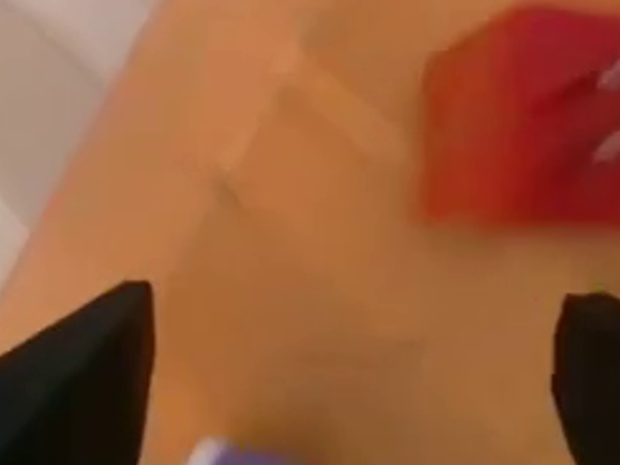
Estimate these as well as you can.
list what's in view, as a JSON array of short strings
["red boxy object with pale markings", "orange-brown surface", "two dark gripper fingers", "purple and white object, partly cut off", "pale area in the top left corner"]
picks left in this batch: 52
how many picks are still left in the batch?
52 picks
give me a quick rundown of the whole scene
Blurry close-up looking onto an orange-brown surface, with a red boxy object at the upper right. Dark gripper fingers come in at the lower left and right, and a bit of something purple and white shows at the bottom edge. The top left corner is a pale whitish area.
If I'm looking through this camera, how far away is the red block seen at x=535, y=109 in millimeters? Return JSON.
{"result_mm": 168}
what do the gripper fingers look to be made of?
Black plastic or rubber, by the look
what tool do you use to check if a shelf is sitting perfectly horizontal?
A spirit level
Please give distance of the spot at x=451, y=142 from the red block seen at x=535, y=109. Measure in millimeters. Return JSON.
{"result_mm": 34}
